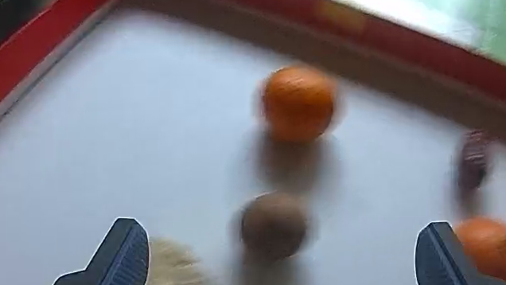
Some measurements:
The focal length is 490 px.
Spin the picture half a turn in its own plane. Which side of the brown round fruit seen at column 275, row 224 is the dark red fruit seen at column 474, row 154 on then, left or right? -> Left.
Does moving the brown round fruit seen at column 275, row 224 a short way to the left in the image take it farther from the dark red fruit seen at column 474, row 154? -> Yes.
